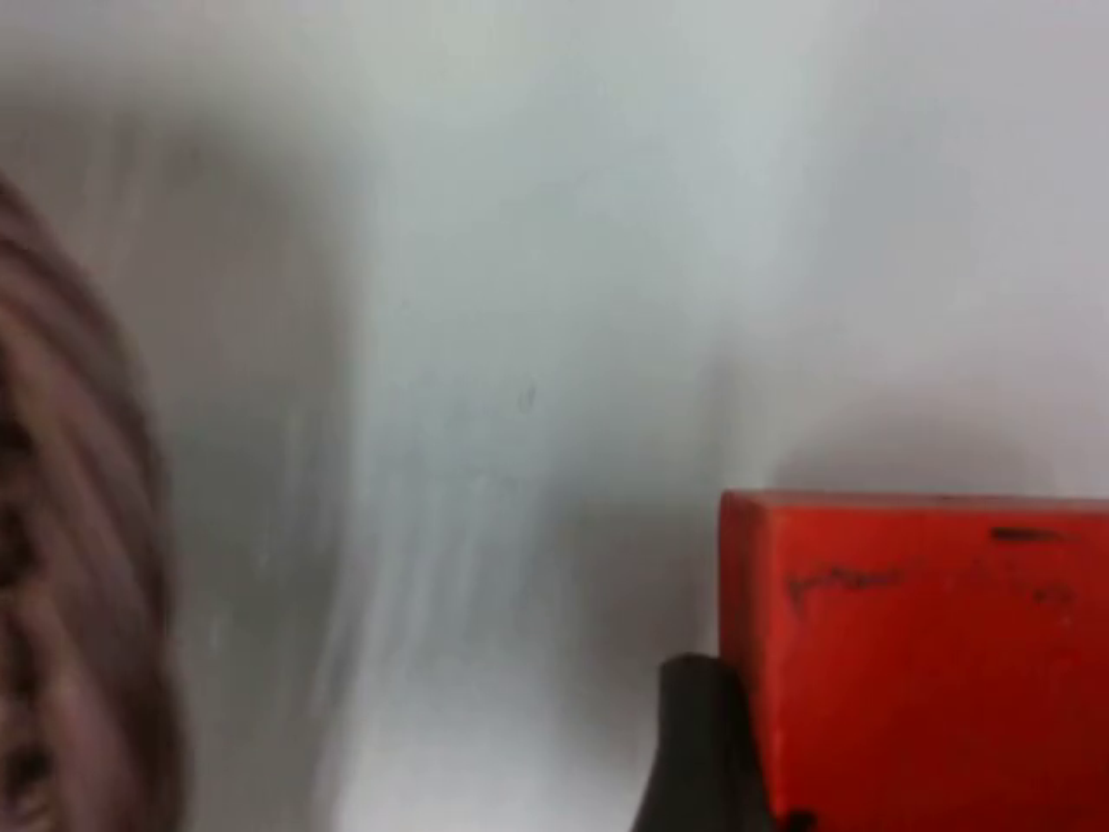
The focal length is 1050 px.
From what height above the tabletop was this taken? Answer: It's 14.7 cm up.
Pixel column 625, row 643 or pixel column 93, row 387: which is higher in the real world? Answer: Pixel column 93, row 387 is higher.
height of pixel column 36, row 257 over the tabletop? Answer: Its height is 6.5 cm.
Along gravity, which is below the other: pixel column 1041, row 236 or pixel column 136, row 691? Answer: Pixel column 1041, row 236 is lower.
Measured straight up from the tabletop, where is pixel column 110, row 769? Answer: It's 6.9 cm up.
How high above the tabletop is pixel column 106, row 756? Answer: It's 6.9 cm up.
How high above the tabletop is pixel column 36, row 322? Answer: It's 6.9 cm up.
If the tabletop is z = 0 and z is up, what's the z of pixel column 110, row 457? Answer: Its height is 7.0 cm.
